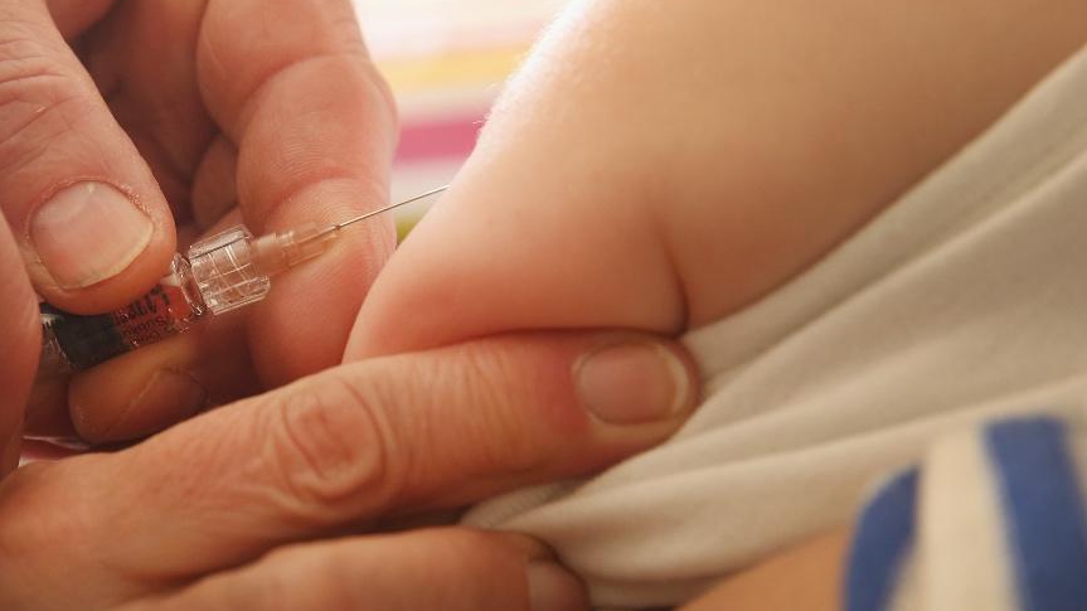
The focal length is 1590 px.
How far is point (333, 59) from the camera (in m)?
0.276
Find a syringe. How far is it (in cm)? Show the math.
Position in the image: (188, 292)
Endpoints: (39, 364), (445, 187)
Span in pixels = sqrt((445 - 39)^2 + (364 - 187)^2) = 443 px
True span: about 6.7 cm
Distance = focal length * true span / span in pixels = 1590 * 6.7 / 443 = 24.0 cm
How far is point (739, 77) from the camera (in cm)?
17.4
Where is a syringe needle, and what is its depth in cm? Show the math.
Position in the image: (387, 207)
Endpoints: (325, 231), (451, 187)
Span in pixels = sqrt((451 - 325)^2 + (231 - 187)^2) = 133 px
True span: about 2.0 cm
Distance = focal length * true span / span in pixels = 1590 * 2.0 / 133 = 23.9 cm
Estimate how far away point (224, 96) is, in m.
0.285
